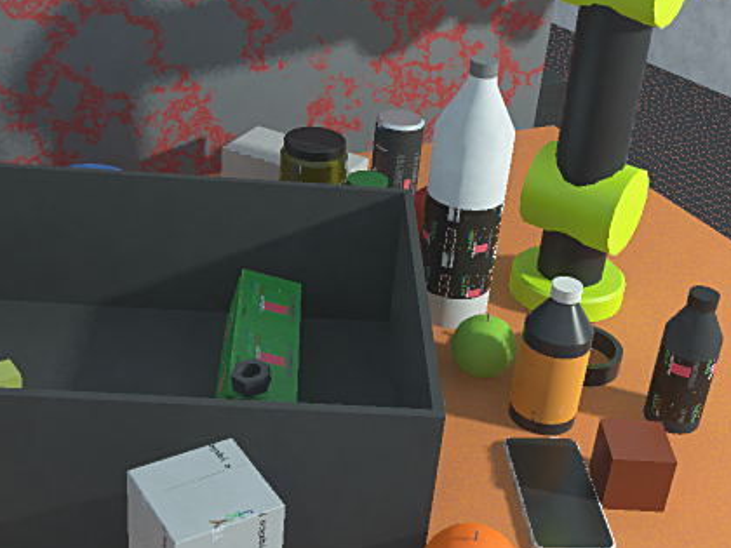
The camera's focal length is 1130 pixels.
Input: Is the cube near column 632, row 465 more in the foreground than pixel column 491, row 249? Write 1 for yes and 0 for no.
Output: 1
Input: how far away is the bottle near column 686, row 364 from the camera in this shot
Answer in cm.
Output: 113
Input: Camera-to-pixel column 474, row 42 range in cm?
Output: 179
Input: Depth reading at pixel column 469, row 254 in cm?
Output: 126
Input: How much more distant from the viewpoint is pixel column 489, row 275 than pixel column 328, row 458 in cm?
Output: 40
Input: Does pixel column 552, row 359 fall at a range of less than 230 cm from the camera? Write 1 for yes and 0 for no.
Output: 1
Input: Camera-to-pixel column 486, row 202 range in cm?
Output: 123
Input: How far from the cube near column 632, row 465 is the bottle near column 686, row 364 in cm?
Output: 15
